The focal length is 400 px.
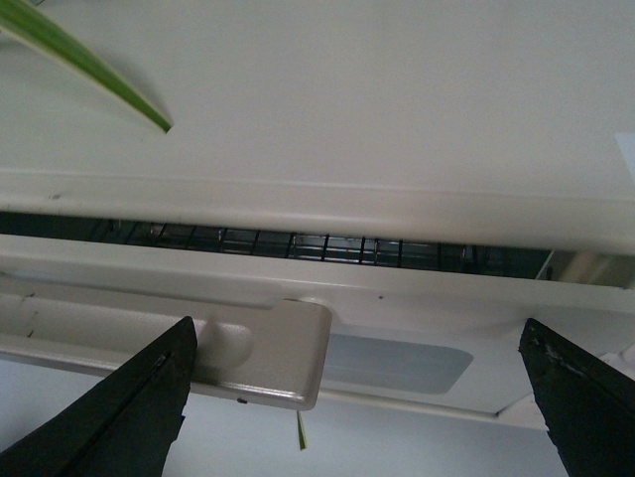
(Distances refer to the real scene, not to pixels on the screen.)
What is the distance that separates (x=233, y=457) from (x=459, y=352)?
0.194m

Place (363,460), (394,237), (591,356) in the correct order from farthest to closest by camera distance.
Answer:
(363,460) > (394,237) > (591,356)

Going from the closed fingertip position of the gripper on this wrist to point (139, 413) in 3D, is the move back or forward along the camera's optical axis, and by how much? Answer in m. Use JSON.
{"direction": "back", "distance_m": 0.026}

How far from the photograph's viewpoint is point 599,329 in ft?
0.332

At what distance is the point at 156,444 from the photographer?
3.20 inches

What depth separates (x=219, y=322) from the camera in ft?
0.351

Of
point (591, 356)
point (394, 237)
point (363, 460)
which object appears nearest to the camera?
point (591, 356)

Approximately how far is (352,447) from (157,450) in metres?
0.198

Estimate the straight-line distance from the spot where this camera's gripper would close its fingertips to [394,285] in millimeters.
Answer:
17

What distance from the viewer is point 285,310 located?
10.7 cm

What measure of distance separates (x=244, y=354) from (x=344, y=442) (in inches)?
7.27

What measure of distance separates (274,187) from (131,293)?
0.179ft

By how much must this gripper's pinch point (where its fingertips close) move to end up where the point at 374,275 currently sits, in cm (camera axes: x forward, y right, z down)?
(0.3, 0.7, -1.4)

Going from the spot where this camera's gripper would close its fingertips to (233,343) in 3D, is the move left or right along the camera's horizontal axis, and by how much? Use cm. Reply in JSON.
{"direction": "left", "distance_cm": 3.0}

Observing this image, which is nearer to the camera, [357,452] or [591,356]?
[591,356]

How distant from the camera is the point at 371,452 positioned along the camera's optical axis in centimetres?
24.8

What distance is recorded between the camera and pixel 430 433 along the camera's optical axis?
25.0cm

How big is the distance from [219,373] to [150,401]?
0.022 m

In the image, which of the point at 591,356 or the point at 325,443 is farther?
the point at 325,443

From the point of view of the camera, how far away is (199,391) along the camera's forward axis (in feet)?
0.328

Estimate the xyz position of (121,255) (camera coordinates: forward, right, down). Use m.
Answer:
(0.117, -0.058, 0.004)

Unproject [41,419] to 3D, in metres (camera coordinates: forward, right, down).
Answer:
(0.283, -0.201, 0.128)

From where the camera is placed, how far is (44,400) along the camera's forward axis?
0.291 meters

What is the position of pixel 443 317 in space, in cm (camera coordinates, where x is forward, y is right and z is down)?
(10.8, 3.4, 2.0)

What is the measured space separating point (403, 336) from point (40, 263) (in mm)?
116

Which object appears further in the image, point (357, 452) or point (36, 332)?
point (357, 452)

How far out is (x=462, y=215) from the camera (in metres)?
0.100
